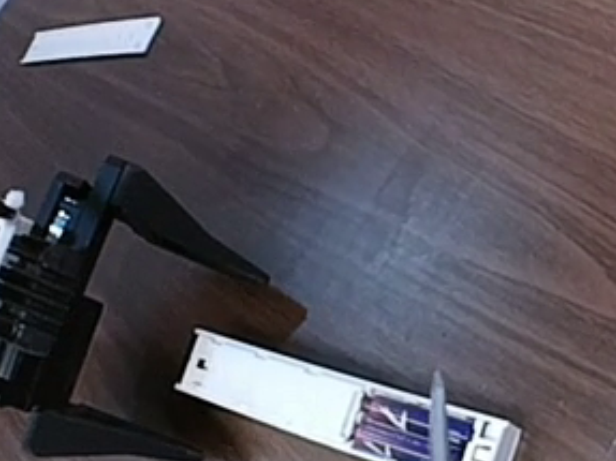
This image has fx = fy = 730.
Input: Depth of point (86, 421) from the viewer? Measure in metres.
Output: Approximately 0.284 m.
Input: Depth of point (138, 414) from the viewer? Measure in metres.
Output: Approximately 0.355 m.
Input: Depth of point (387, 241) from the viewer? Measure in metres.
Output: Approximately 0.325 m.
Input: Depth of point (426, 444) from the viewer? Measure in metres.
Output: Approximately 0.255 m.
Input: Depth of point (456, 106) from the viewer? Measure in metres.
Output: Approximately 0.337 m.
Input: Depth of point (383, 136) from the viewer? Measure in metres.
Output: Approximately 0.350 m.
